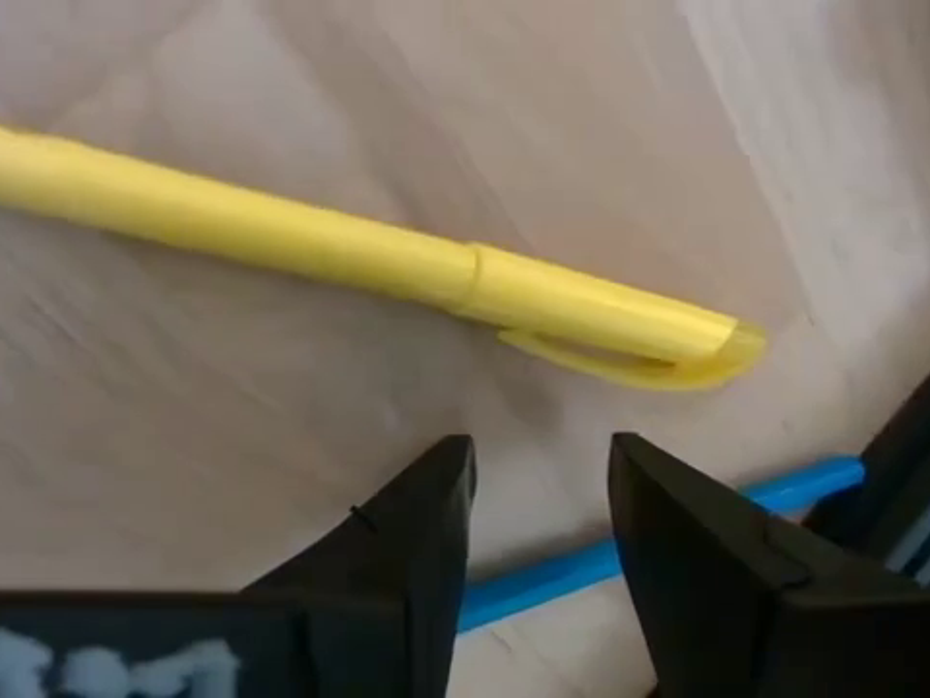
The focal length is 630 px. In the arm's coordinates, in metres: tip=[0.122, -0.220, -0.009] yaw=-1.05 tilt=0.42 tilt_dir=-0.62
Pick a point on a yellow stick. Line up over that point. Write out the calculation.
Yellow stick: at (297, 231)
Going straight down, the gripper lands at: (519, 445)
Offset right in the picture ≈ -0.039 m
Offset up in the picture ≈ 0.039 m
Picture right, in the arm's axes = (cos(yaw), sin(yaw)) = (cos(-1.05), sin(-1.05)) = (0.498, -0.867)
Picture up, in the arm's axes = (-sin(yaw), cos(yaw)) = (0.867, 0.498)
Move = offset right × picture right + offset up × picture up = -0.039 × (0.498, -0.867) + 0.039 × (0.867, 0.498) = (0.014, 0.053) m
Target = tip + move = (0.122, -0.220) + (0.014, 0.053) = (0.136, -0.167) m
Distance to move = √(0.014² + 0.053²) = 0.055 m
Already lined up (within 0.02 m)? 0.055 ≥ 0.02, so no
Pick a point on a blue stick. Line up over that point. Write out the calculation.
Blue stick: at (551, 571)
Going straight down, the gripper lands at: (519, 445)
Offset right in the picture ≈ 0.006 m
Offset up in the picture ≈ -0.025 m
Picture right, in the arm's axes = (cos(yaw), sin(yaw)) = (cos(-1.05), sin(-1.05)) = (0.498, -0.867)
Picture up, in the arm's axes = (-sin(yaw), cos(yaw)) = (0.867, 0.498)
Move = offset right × picture right + offset up × picture up = 0.006 × (0.498, -0.867) + (-0.025) × (0.867, 0.498) = (-0.019, -0.018) m
Target = tip + move = (0.122, -0.220) + (-0.019, -0.018) = (0.103, -0.238) m
Distance to move = √((-0.019)² + (-0.018)²) = 0.026 m
Already lined up (within 0.02 m)? 0.026 ≥ 0.02, so no
